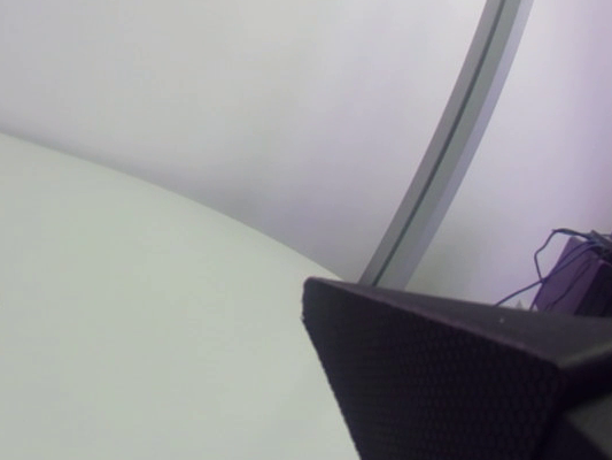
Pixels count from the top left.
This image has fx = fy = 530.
If I'm looking through this camera, how far away is the spot at pixel <455, 186>? Roughly is fine. Tell me briefly.
Roughly 732 mm.
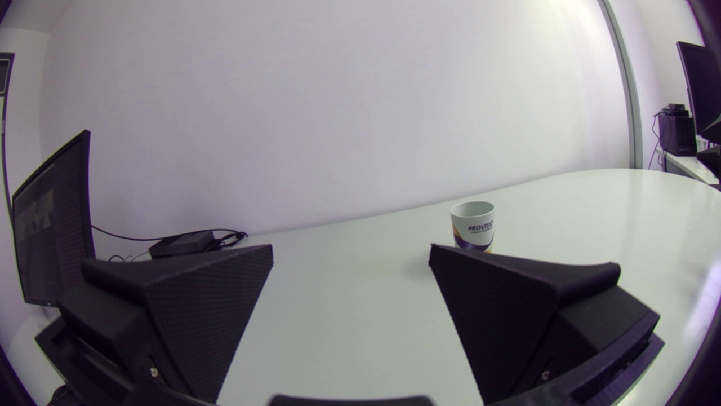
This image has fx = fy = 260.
If I'm looking through this camera, how far away is the spot at pixel <316, 65>? Roughly is fine. Tell me briefly.
Roughly 727 mm.
